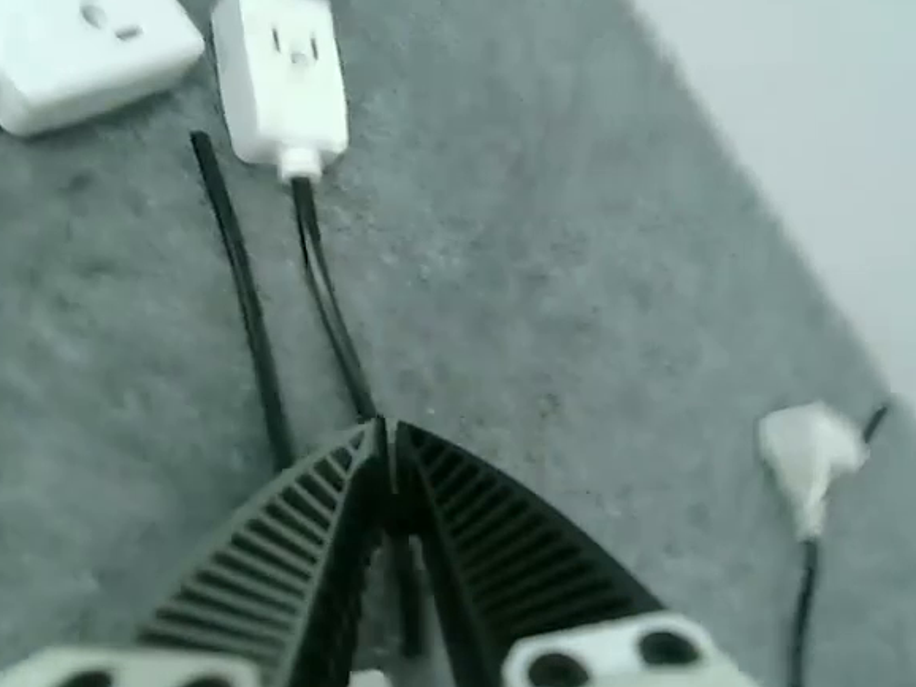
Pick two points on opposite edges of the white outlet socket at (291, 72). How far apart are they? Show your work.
Physical span ≈ 3.2 cm
Edge pixels: (219, 81), (341, 66)
Span in the image = √((341 - 219)² + (81 - 66)²) = 123 px
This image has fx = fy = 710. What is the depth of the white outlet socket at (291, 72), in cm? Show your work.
Depth = focal length × physical span / span in the image = 710 × 3.2 / 123 = 18.5 cm
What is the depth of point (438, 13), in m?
0.270
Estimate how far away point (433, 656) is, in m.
0.183
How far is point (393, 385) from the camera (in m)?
0.202
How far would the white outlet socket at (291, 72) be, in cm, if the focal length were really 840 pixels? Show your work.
Depth = focal length × physical span / span in the image = 840 × 3.2 / 123 = 21.9 cm
